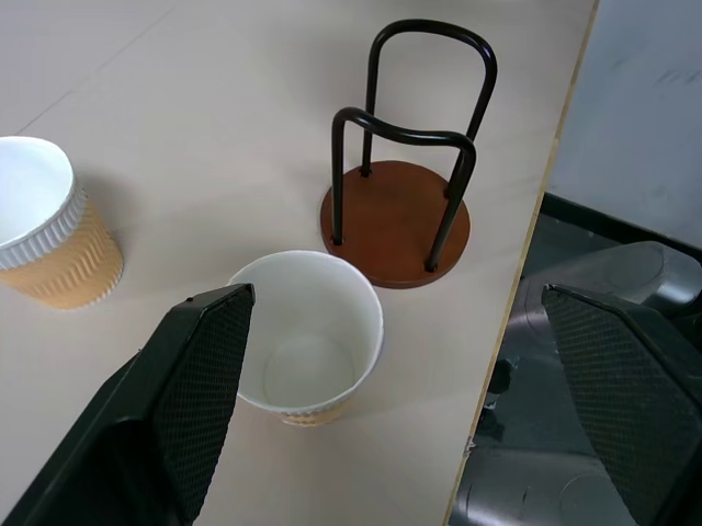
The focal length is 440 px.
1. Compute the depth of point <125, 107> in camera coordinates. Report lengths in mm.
Close to 355 mm.
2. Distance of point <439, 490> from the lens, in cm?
It's 22.5 cm away.
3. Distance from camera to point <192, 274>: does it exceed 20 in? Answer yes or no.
no
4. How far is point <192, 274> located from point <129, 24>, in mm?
Estimated: 292 mm.
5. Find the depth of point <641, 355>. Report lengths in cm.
Looks like 7.0 cm.
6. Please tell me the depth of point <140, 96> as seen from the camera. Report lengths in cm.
Somewhere near 36.2 cm.
